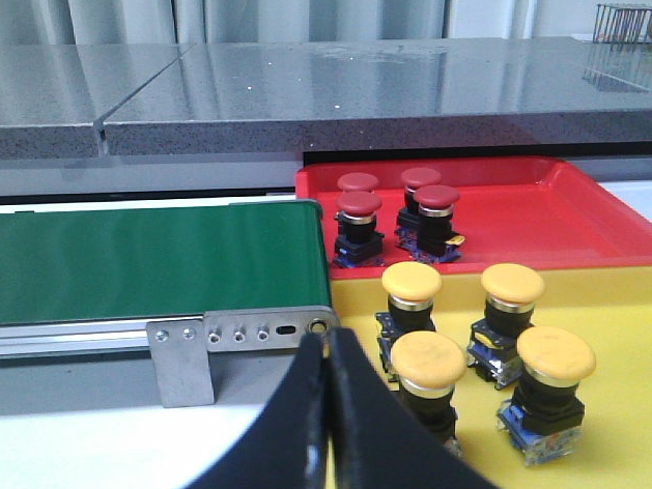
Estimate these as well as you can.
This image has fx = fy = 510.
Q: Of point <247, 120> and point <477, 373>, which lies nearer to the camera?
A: point <477, 373>
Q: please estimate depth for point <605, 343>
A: 37.9 centimetres
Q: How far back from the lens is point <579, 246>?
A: 50.0 centimetres
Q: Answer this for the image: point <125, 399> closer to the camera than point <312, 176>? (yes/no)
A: yes
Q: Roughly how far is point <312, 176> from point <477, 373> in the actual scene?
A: 32.9 centimetres
